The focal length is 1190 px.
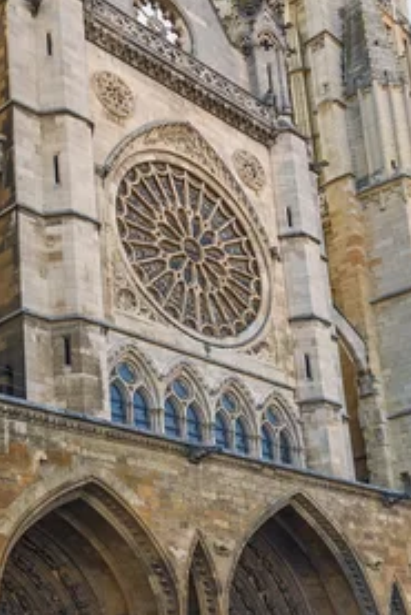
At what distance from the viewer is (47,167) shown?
63.8 ft

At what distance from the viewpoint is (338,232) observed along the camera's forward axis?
3002 centimetres

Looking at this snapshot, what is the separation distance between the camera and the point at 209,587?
1691 cm

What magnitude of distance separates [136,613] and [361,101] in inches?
731

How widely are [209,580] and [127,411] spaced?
3.90m

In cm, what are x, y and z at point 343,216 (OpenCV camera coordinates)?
(345, -229, 3011)

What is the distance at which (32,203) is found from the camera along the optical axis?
748 inches

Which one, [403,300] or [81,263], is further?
[403,300]

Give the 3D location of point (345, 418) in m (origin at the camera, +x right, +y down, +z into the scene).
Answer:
(2.89, 2.30, 24.82)

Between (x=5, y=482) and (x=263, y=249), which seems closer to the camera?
(x=5, y=482)

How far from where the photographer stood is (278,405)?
77.6ft

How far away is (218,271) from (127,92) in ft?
13.1

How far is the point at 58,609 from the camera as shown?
1661 centimetres

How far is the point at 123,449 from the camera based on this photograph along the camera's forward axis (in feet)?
52.4

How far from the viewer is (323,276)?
84.7 feet

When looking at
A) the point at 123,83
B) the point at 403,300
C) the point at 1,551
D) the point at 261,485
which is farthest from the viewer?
the point at 403,300

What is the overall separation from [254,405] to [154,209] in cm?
420

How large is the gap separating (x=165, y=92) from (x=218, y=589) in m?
10.6

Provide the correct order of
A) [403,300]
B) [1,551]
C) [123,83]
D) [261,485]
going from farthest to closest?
[403,300] > [123,83] > [261,485] > [1,551]

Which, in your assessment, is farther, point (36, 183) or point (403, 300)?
point (403, 300)

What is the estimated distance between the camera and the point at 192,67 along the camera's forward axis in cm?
2423

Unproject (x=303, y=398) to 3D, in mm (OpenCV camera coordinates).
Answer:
(1960, 1833, 24103)

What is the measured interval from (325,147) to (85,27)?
1097 cm
